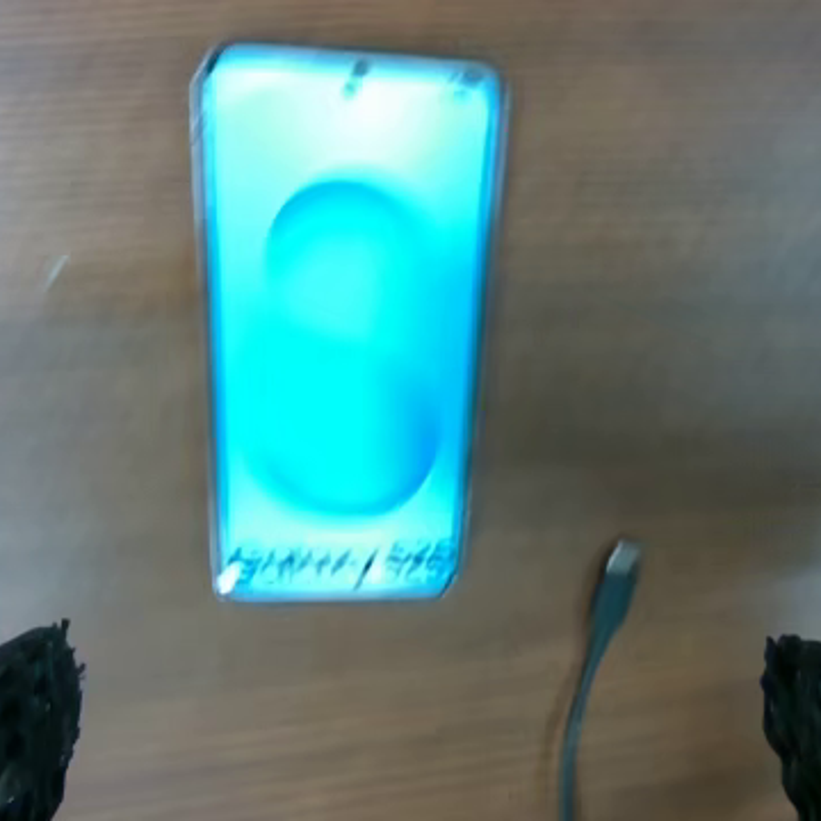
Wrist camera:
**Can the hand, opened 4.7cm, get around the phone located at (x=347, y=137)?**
no

